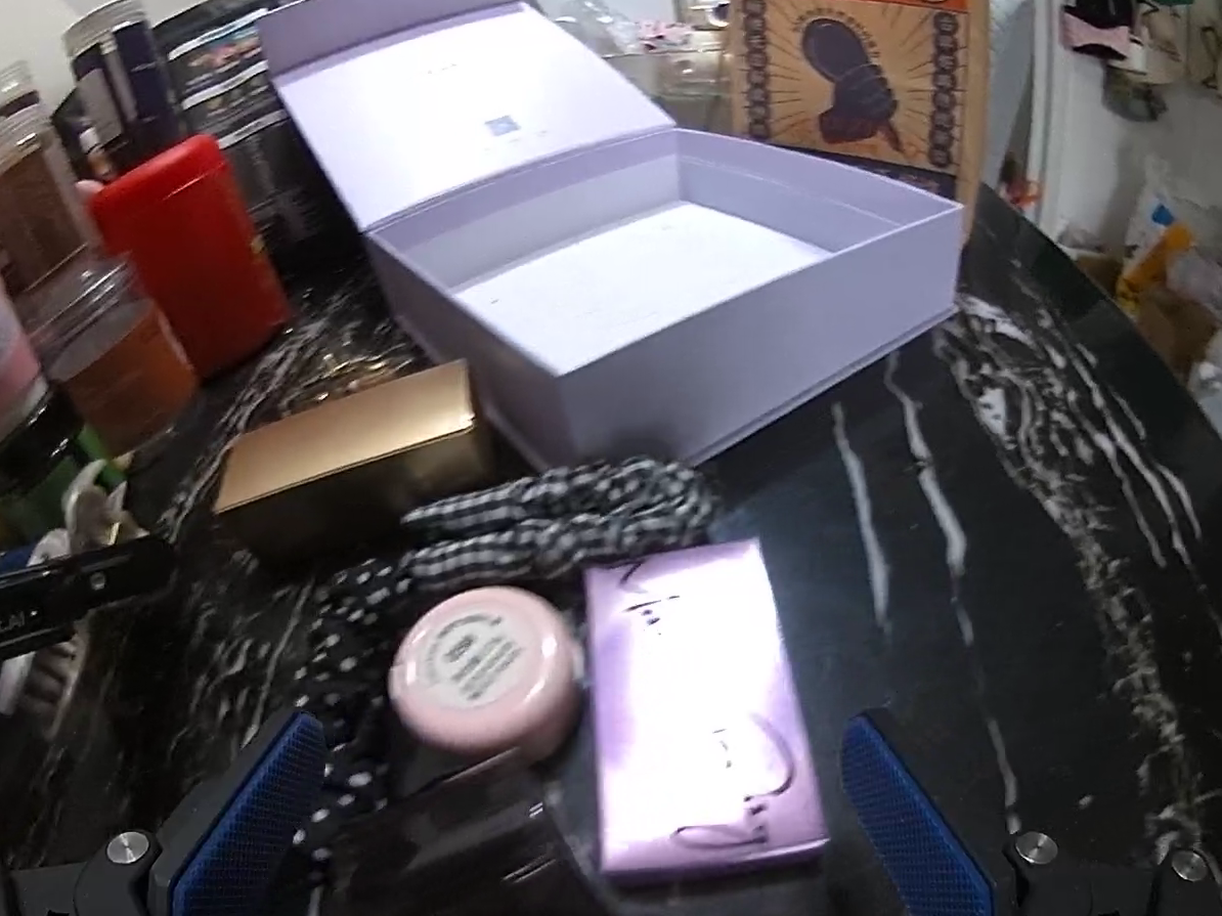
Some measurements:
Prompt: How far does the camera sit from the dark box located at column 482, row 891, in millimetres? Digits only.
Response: 102

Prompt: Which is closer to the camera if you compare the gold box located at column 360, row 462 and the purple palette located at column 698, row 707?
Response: purple palette

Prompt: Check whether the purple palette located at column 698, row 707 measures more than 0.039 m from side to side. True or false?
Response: true

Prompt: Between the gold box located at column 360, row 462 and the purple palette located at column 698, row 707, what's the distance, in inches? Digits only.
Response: 5.1

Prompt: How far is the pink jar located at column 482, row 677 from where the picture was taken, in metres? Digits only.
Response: 0.152

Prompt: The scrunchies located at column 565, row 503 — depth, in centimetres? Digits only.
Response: 18.2

